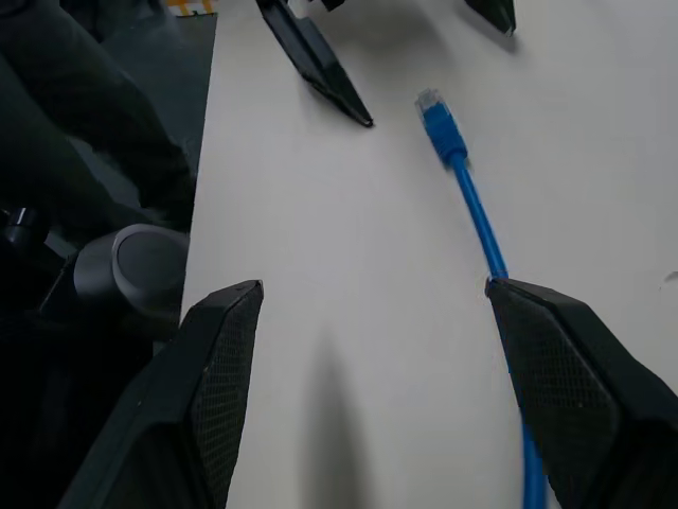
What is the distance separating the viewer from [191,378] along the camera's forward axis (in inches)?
2.46

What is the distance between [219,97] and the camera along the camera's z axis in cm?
22.7

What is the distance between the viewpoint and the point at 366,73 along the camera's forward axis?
8.23 inches

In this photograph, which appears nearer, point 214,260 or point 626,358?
point 626,358

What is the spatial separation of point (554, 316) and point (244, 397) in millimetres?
60

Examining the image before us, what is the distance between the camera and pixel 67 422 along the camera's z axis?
0.810 feet

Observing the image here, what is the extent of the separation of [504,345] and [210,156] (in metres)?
0.17

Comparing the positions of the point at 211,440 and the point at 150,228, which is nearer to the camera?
the point at 211,440

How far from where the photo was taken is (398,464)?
12.3cm

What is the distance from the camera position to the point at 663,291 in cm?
13.1

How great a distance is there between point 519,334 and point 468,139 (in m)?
0.11

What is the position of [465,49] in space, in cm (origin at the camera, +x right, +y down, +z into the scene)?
(6.4, -10.1, 20.3)

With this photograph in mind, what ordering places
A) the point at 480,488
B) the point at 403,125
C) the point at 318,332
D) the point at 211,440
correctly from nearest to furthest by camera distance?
the point at 211,440
the point at 480,488
the point at 318,332
the point at 403,125

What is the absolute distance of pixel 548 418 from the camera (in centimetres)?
7.4

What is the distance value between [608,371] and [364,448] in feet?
0.28

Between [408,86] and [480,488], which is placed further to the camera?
[408,86]

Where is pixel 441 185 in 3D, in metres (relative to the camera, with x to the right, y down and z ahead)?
(0.042, -0.028, 0.167)

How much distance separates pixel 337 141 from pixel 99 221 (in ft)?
2.40

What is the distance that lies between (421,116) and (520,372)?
0.13 metres

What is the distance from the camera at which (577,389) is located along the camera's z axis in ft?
0.21

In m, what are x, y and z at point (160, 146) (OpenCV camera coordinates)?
(-0.358, -0.223, 0.851)

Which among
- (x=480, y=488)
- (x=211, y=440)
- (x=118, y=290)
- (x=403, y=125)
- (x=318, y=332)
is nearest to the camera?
(x=211, y=440)

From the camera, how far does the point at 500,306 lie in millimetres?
96
